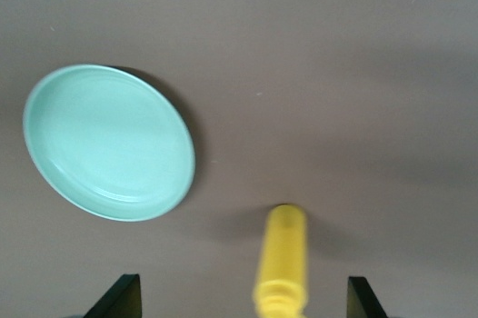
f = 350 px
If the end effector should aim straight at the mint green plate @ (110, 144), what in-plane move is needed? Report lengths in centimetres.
About 18.2cm left and 4.2cm up.
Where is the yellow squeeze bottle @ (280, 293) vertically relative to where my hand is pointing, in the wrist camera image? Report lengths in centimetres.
8.5cm down in the wrist view.
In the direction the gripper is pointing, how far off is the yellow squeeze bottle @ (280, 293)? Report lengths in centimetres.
Estimated 15.1cm.
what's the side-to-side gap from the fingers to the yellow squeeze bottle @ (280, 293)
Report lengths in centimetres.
Close to 2.1cm right.
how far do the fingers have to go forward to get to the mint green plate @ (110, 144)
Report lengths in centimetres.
27.0cm from the fingertips.
